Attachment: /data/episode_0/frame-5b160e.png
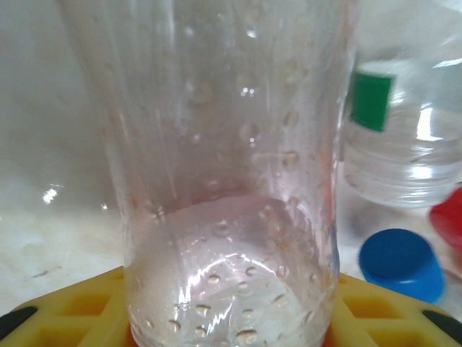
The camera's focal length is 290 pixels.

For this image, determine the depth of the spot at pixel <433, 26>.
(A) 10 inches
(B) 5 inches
B

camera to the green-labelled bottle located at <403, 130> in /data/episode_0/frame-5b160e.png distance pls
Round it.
4 inches.

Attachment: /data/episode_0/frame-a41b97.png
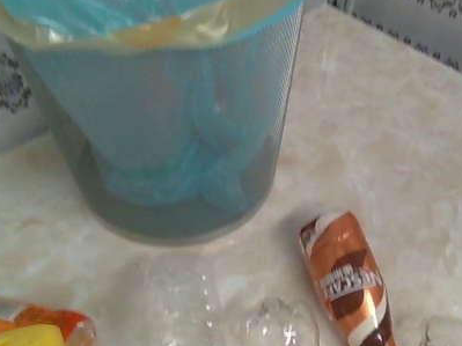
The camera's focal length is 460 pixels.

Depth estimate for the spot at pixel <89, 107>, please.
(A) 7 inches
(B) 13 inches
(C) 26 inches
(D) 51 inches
B

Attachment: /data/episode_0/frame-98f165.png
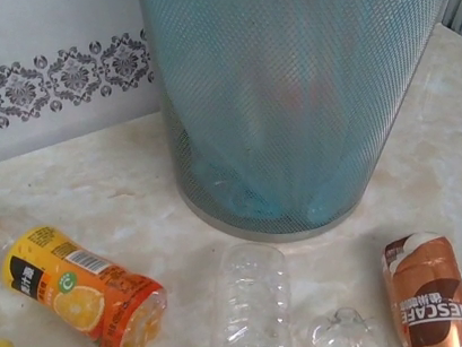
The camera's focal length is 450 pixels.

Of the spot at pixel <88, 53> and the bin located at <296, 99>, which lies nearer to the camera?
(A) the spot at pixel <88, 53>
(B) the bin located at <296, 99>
B

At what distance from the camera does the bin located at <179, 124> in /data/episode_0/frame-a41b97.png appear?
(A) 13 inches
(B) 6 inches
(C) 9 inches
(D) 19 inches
A

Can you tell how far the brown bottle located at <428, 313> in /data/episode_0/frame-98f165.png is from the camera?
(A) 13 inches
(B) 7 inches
A

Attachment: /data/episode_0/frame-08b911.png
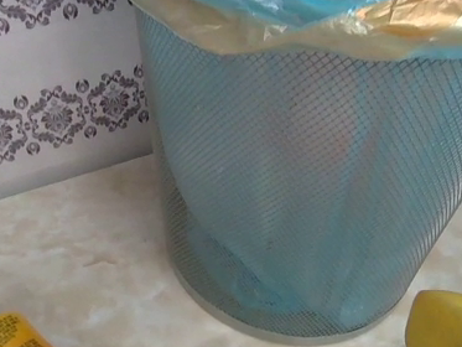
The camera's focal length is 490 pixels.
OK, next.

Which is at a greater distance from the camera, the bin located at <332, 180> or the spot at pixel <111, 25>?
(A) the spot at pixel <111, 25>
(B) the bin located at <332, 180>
A

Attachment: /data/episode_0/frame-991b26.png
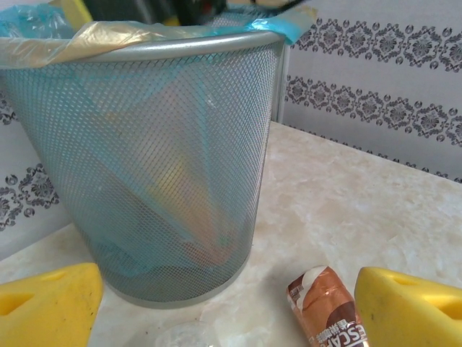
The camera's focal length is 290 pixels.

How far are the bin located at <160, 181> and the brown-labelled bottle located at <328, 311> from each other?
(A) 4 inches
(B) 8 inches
B

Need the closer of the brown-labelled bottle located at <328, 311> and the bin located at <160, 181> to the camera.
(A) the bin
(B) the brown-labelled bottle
A

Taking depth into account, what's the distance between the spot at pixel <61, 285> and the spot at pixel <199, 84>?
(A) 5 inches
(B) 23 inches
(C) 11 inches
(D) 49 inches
A

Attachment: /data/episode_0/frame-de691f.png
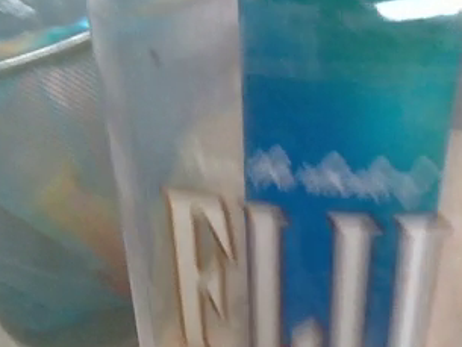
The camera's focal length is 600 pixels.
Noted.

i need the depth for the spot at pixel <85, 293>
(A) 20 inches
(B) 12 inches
A

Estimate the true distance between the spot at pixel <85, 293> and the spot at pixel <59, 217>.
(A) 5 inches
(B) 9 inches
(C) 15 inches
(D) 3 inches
D

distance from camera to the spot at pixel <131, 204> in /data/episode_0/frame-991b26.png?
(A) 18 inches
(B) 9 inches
B

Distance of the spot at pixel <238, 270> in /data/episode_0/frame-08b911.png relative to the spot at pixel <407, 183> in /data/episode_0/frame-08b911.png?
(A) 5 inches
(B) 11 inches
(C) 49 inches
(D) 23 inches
A

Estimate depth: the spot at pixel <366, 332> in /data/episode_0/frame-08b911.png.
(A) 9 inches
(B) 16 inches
B

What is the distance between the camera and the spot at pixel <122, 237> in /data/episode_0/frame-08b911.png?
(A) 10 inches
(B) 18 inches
B

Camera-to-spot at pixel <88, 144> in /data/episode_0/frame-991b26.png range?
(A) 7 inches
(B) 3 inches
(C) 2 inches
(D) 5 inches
A

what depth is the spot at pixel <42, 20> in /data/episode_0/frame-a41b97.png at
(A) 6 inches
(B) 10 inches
B

